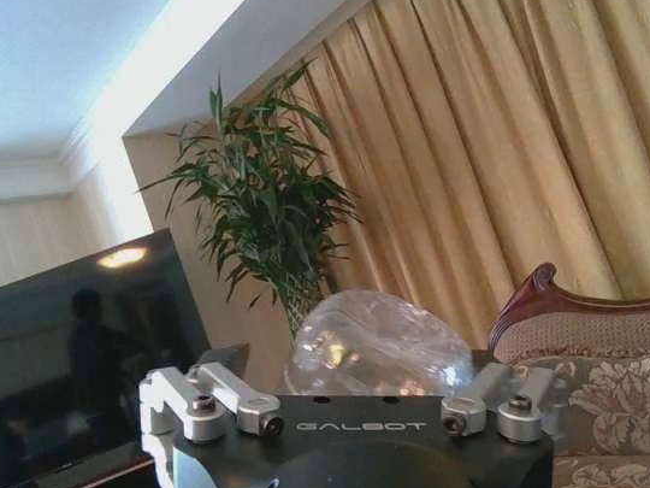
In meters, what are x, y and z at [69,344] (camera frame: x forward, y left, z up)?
(2.037, 1.118, -0.437)

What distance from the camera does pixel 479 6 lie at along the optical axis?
6.830 ft

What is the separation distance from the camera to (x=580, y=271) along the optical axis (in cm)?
199.9

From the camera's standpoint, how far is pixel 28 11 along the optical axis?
1849 millimetres

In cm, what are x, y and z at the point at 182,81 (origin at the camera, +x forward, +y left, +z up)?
(234.1, 71.1, 81.1)

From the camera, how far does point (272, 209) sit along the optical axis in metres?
2.081

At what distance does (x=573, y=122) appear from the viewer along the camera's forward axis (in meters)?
1.947

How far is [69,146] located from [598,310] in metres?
3.128

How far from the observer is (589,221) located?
1939 mm

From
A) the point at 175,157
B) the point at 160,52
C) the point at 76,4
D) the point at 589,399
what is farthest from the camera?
the point at 175,157

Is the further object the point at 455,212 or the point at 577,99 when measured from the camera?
the point at 455,212

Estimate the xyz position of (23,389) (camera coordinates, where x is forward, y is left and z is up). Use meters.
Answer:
(1.946, 1.263, -0.611)

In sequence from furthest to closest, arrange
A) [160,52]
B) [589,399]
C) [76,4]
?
1. [160,52]
2. [76,4]
3. [589,399]

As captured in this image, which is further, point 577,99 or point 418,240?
point 418,240

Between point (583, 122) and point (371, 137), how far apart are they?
3.343ft

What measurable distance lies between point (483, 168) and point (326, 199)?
2.468ft

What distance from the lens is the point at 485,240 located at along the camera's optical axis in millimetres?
2254

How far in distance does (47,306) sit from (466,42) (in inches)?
86.92

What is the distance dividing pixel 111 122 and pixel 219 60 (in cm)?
83.3

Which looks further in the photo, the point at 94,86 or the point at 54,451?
the point at 94,86

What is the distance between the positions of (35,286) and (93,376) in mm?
472

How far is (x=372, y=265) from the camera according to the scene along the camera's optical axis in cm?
267.3

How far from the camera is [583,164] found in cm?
194.9
